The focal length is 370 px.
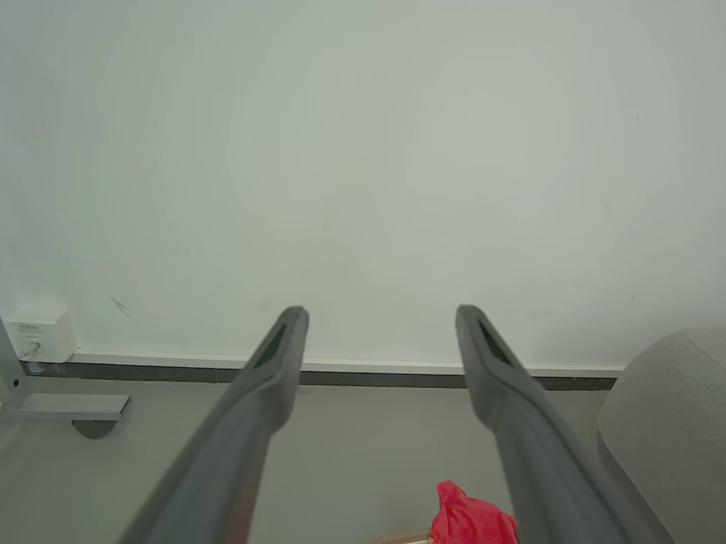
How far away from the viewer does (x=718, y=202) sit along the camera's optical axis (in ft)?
2.20

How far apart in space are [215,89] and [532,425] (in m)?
0.61

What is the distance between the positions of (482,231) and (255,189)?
40.1 centimetres

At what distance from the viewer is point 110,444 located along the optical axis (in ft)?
2.03

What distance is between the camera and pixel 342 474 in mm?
620

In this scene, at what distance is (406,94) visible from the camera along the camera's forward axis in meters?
0.57

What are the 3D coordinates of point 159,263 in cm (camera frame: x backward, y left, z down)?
(-65.4, 35.8, -1.5)

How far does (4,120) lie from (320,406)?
708 mm

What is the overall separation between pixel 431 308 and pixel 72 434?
691 millimetres

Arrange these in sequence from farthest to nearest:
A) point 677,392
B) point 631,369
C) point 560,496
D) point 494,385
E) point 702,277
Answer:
point 702,277 > point 631,369 > point 677,392 > point 494,385 > point 560,496

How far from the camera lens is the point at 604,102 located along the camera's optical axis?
0.58m

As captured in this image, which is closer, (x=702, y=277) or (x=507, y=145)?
(x=507, y=145)

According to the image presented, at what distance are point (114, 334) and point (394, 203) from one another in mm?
591

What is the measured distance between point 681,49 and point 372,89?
0.49 metres

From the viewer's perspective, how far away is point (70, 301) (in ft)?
2.21

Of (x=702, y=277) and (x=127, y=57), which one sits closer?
(x=127, y=57)

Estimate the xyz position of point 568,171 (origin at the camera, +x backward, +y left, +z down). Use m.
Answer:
(-0.630, -0.355, -0.174)

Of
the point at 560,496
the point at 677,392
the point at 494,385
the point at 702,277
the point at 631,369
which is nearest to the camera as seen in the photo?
the point at 560,496

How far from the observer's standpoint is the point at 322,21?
1.704 feet

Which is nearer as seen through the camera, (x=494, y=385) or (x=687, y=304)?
(x=494, y=385)

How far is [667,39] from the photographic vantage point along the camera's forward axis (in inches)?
21.56

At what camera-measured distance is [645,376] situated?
0.54 meters

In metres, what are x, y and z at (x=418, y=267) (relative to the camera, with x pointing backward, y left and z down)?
(-0.692, -0.105, -0.009)
